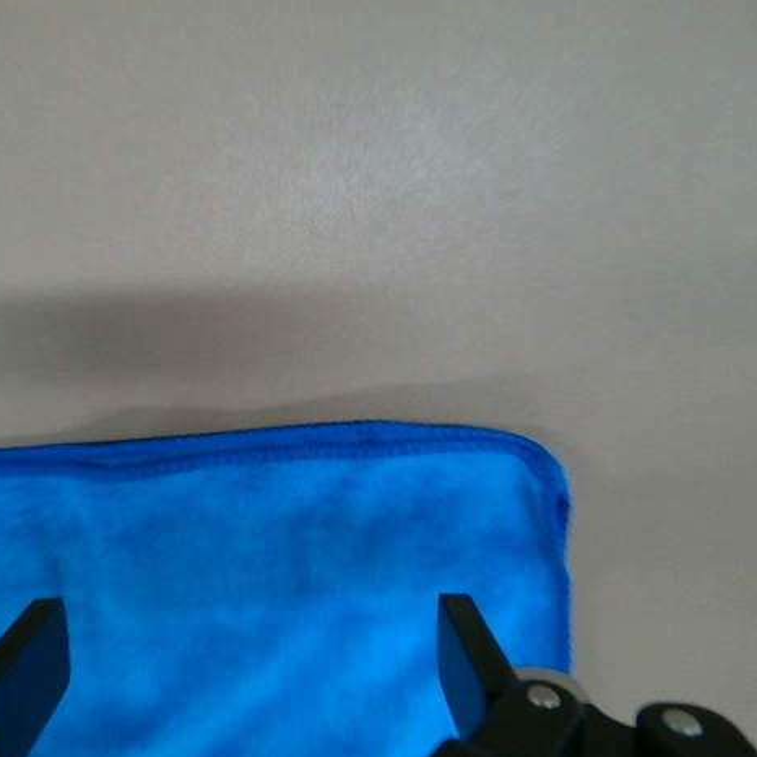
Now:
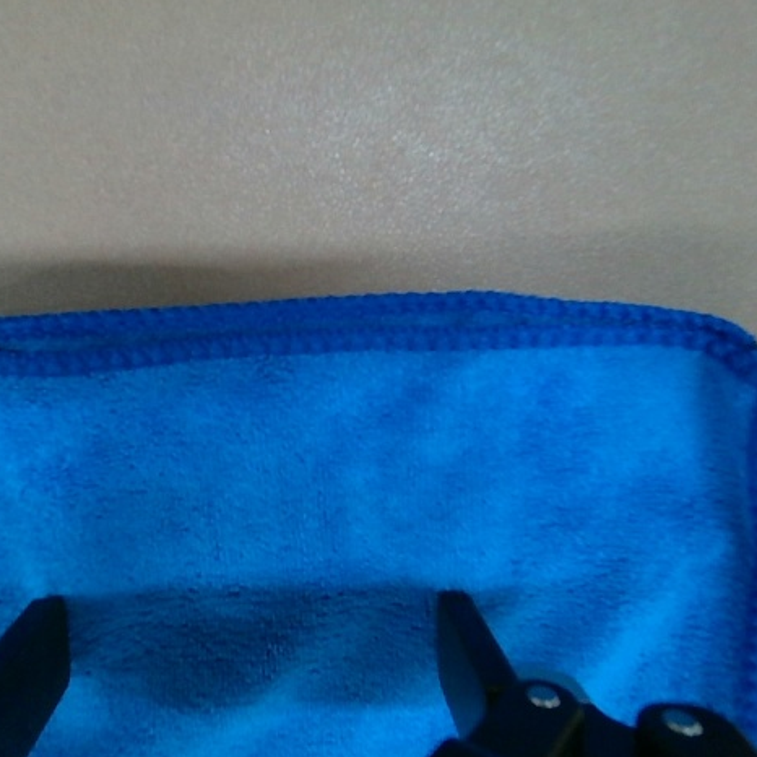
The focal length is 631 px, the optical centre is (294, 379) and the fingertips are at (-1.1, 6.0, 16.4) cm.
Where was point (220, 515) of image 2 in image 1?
[227, 561]
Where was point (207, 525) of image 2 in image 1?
[219, 568]
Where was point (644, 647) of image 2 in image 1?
[502, 638]
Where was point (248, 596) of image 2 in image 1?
[246, 611]
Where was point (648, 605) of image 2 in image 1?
[501, 611]
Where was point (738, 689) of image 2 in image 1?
[557, 662]
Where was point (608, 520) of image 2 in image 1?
[472, 558]
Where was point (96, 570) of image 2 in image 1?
[149, 599]
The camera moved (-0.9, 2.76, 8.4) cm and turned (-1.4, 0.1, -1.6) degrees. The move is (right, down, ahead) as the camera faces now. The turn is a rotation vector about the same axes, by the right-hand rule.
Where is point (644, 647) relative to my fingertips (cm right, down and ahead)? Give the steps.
Match in image 1: (502, 638)
Lens distortion: small
With the camera's turn undone = (502, 638) rotated by (1.4, -0.1, 1.6) degrees = (492, 626)
Disparity in x = 492 - 644 = -152 px
Pixels from centre = 492 - 294 = 198 px
Depth = (focal length * move right - pixels from centre * move ahead) / disparity = (631 * (-0.9) - 198 * 8.4) / (-152) = (-567.9 - 1663.2) / (-152) = -2231.1 / (-152) = 14.7 cm
Right of the camera = (x - centre x) * depth / focal length = (644 - 294) * 14.7 / 631 = 8.2 cm
Down from the camera = (y - centre y) * depth / focal length = (647 - 379) * 14.7 / 631 = 6.2 cm
Offset = (right, down, depth) - fingertips = (8.2, 6.2, 14.7) - (-1.1, 6.0, 16.4) = (9.3, 0.2, -1.7) cm
Would the fingertips close on that exact spot? no
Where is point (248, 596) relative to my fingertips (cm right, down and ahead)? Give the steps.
Match in image 1: (246, 611)
Lens distortion: small
With the camera's turn undone = (246, 611) rotated by (1.4, -0.1, 1.6) degrees = (239, 592)
Disparity in x = 239 - 248 = -9 px, too small to triangulate
Estimated depth ~ 14.8 cm
Right of the camera = (x - centre x) * depth / focal length = (248 - 294) * 14.8 / 631 = -1.1 cm
Down from the camera = (y - centre y) * depth / focal length = (596 - 379) * 14.8 / 631 = 5.1 cm
Offset = (right, down, depth) - fingertips = (-1.1, 5.1, 14.8) - (-1.1, 6.0, 16.4) = (0.0, -0.9, -1.6) cm
Would the fingertips close on that exact spot? maybe
